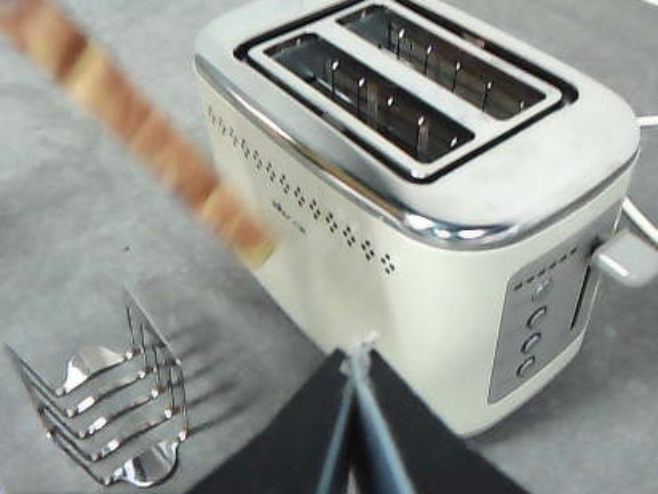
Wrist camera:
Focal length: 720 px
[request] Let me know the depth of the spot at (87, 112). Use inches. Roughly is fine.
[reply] Roughly 27 inches
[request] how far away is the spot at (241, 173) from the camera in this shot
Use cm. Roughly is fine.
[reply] Roughly 43 centimetres
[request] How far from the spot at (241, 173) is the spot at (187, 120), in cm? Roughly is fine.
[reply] Roughly 27 centimetres
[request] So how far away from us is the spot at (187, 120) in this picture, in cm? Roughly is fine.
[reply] Roughly 67 centimetres
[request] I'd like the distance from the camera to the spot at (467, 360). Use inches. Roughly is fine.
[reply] Roughly 14 inches
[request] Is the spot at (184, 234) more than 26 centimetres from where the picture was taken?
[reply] Yes
